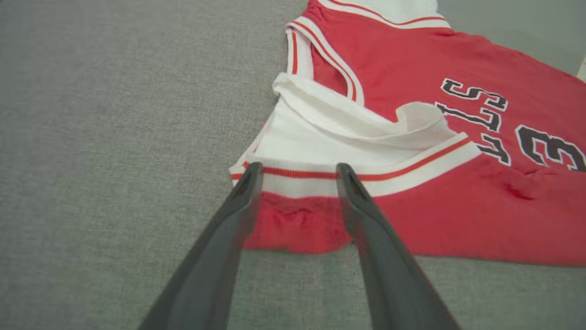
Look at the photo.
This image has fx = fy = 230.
Input: How far is pixel [316, 40] from where the picture was taken? A rough figure will do.
Output: 8 inches
Input: How far off is pixel [485, 245] from whoever took this picture? A rough figure will do.
Output: 6 inches
Input: What's the depth of pixel [223, 135] in this frame? A rough figure will do.
Output: 6 inches
Input: How much distance separates the camera from pixel [284, 117]? A rough figure will do.
Output: 6 inches
Input: please estimate depth for pixel [189, 149]
A rough figure will do.
Output: 6 inches
Input: How far does pixel [189, 149] sit from pixel [223, 135]? A rough figure will do.
Output: 1 inch
Input: Which has the larger distance to the camera, pixel [305, 117] or pixel [323, 79]?
Output: pixel [323, 79]
Input: Between pixel [485, 245] and pixel [323, 79], how far is it? A rough figure will do.
Output: 6 inches
